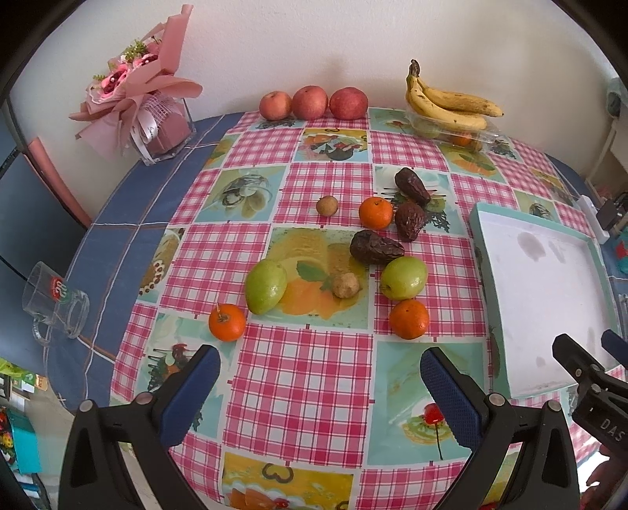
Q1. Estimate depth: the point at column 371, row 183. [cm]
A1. From the lens, the point at column 371, row 183 is about 31cm away.

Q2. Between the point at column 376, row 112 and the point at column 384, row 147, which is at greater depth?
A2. Checking the point at column 376, row 112 against the point at column 384, row 147, the farther from the camera turns out to be the point at column 376, row 112.

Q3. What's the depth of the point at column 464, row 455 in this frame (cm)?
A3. The z-distance from the camera to the point at column 464, row 455 is 14cm.

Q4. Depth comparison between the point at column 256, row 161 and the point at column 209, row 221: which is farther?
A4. Depth comparison of the point at column 256, row 161 and the point at column 209, row 221: the farther is the point at column 256, row 161.

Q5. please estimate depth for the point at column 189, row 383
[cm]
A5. Relative to the camera, the point at column 189, row 383 sits at a depth of 7cm.

